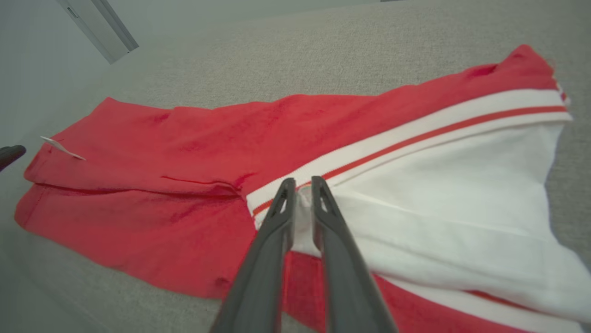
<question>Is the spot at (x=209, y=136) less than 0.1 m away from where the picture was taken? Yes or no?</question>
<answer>No</answer>
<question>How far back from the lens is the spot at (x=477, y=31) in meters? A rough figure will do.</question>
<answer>0.21 m</answer>
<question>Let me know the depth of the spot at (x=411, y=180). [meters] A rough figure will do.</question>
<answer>0.11 m</answer>
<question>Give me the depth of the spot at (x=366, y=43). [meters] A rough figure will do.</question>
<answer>0.23 m</answer>
